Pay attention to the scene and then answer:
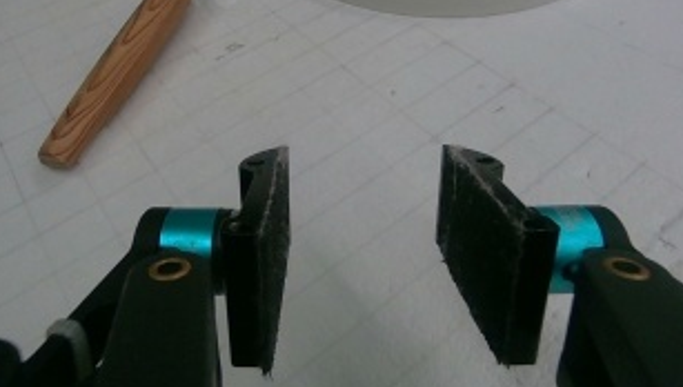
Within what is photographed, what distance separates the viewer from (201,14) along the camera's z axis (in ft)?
0.823

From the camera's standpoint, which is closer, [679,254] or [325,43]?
[679,254]

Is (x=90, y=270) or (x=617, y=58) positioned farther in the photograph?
(x=617, y=58)

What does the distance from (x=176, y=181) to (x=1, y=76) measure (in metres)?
0.125

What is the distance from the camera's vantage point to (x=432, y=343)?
0.146 m

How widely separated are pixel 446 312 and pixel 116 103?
157 millimetres

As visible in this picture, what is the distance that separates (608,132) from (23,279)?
222mm

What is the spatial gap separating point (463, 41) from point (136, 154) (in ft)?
0.513

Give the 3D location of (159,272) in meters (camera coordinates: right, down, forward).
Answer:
(-0.026, 0.011, 0.068)

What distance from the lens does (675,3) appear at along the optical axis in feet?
0.788

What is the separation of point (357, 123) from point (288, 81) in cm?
4.1

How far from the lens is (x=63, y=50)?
0.779ft

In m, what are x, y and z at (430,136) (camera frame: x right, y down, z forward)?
(0.035, -0.023, 0.194)

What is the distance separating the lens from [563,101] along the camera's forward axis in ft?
0.665

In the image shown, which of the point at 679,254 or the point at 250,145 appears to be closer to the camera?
the point at 679,254

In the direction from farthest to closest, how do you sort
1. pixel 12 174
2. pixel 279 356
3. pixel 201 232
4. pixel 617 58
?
pixel 617 58, pixel 12 174, pixel 279 356, pixel 201 232

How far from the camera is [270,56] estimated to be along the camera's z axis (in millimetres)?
227

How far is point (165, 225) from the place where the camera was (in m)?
0.079

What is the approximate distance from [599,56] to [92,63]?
9.41 inches

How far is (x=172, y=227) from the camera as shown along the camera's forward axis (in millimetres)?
78

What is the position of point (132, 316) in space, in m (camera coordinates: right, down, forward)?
(-0.026, 0.015, 0.059)

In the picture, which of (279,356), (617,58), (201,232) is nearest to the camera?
(201,232)

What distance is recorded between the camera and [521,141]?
0.625 feet
